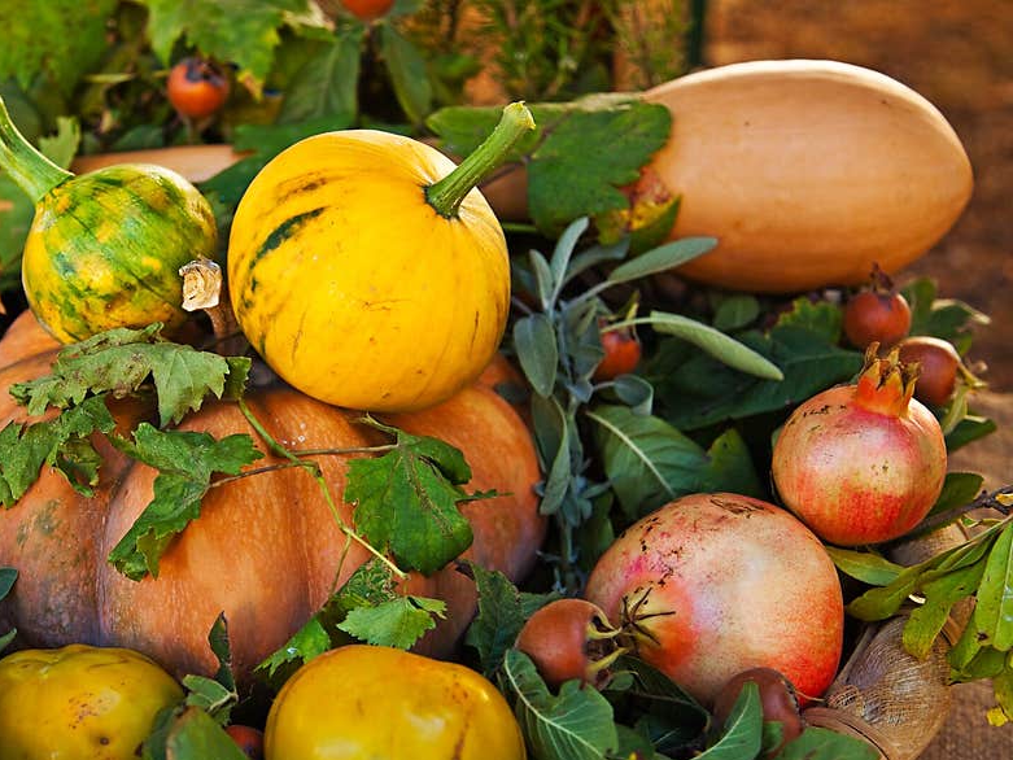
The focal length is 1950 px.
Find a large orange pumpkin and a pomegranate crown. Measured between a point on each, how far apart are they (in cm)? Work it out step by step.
Large orange pumpkin: pixel (232, 532), depth ≈ 70.3 cm
Pomegranate crown: pixel (886, 383), depth ≈ 73.9 cm
Difference across the image ≈ 25.1 cm
Depth difference = 73.9 - 70.3 = 3.6 cm
Straight-line distance = sqrt(difference across the image^2 + depth difference^2) = sqrt(25.1^2 + 3.6^2) = 25.4 cm
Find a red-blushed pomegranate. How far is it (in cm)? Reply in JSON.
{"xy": [724, 594], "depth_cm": 72.9}
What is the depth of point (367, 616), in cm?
67.6
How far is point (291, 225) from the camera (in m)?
0.699
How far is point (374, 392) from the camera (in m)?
0.720
